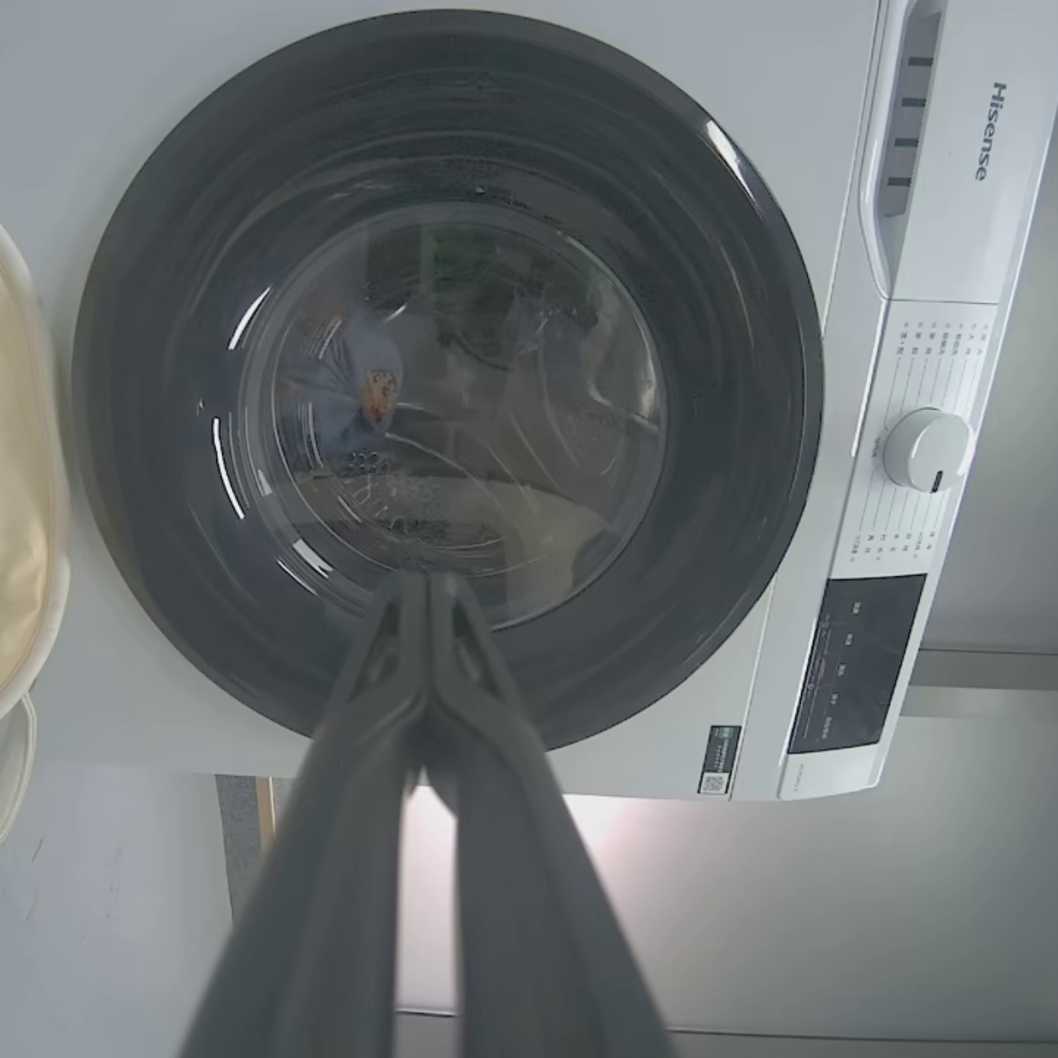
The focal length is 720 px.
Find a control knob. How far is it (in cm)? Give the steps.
Location: (925, 448)
Edge pixels: (882, 436), (963, 461)
Size in the image = sqrt((963 - 882)**2 + (461 - 436)**2) = 85 px
Real size ~ 5.3 cm
Distance = focal length * real size / size in the image = 720 * 5.3 / 85 = 44.9 cm
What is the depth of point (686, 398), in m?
0.468
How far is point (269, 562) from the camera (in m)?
0.514
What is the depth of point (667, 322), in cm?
45.6
